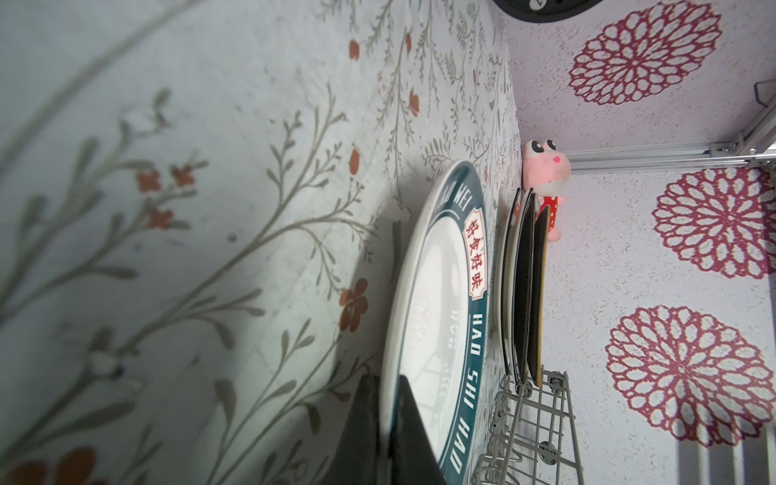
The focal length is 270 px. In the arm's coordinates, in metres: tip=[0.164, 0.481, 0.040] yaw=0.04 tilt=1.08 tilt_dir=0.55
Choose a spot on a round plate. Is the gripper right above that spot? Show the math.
Round plate: pixel (435, 342)
Spot straight below the gripper: (348, 378)
Error right in the image ~ 0.074 m
Error up in the image ~ -0.011 m (as if seen from straight overhead; perspective puts the point's pixel above the landing spot)
Image right, in the arm's axes = (cos(yaw), sin(yaw)) = (cos(0.04), sin(0.04)) = (0.999, 0.040)
Image up, in the arm's axes = (-sin(yaw), cos(yaw)) = (-0.040, 0.999)
Move = error right * image right + error up * image up = 0.074 * (0.999, 0.040) + (-0.011) * (-0.040, 0.999) = (0.074, -0.008) m
Goal = tip + move = (0.164, 0.481) + (0.074, -0.008) = (0.238, 0.473) m
Distance to move = sqrt(0.074**2 + (-0.008)**2) = 0.074 m
Lined up (within 0.02 m)? 0.074 >= 0.02, so no
